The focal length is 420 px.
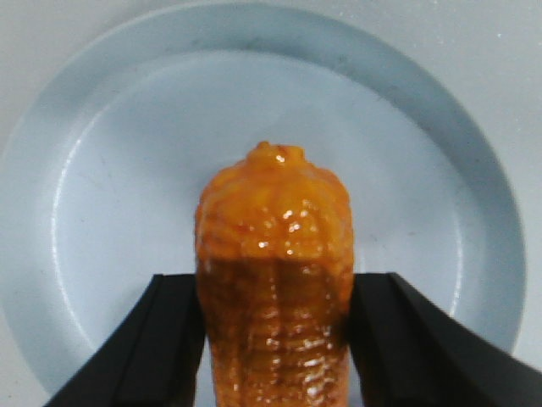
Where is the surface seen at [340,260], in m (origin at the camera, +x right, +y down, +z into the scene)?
(0.017, 0.016, 0.101)

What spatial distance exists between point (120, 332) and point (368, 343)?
2.14 inches

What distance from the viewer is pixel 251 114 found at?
141 millimetres

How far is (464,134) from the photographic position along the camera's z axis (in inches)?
5.28

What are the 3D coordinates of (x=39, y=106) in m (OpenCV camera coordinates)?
(-0.077, -0.029, 0.142)

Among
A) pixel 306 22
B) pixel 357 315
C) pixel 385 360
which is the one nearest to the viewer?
pixel 385 360

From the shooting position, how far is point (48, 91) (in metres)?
0.14

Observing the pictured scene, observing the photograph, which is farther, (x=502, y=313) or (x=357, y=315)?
(x=502, y=313)

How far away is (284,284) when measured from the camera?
0.318ft

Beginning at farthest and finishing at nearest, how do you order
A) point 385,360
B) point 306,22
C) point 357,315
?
point 306,22, point 357,315, point 385,360

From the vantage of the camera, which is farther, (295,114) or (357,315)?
(295,114)

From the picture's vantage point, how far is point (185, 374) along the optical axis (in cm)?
9.2

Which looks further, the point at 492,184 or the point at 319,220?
the point at 492,184

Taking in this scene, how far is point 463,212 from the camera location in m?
0.14

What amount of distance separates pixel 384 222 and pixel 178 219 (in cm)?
7.4

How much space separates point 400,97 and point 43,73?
12.4cm

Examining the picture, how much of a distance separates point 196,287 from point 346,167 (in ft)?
0.22

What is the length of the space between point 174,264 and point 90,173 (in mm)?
46

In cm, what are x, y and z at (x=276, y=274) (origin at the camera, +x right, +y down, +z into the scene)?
(0.2, 1.9, 9.6)

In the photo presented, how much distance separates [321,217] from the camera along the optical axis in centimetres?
9.9

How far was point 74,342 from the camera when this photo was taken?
0.17 meters

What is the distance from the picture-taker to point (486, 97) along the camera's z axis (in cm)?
13.1

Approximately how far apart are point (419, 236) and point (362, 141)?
1.54 inches
